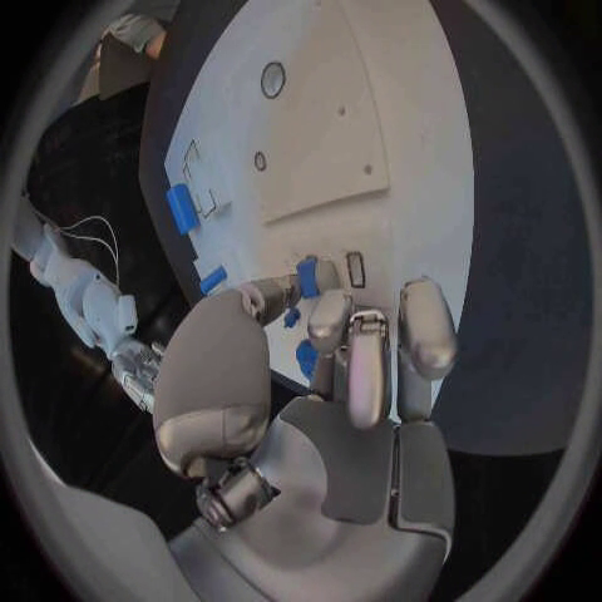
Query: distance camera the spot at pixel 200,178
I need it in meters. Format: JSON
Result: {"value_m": 0.153}
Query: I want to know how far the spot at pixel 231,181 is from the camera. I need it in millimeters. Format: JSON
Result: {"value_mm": 149}
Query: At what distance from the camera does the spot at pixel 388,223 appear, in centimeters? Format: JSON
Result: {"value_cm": 9.7}
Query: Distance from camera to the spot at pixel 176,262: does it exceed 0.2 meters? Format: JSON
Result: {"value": true}
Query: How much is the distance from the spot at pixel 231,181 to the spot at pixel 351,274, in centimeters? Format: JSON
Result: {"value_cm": 13.9}
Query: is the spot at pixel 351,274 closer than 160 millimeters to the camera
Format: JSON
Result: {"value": true}
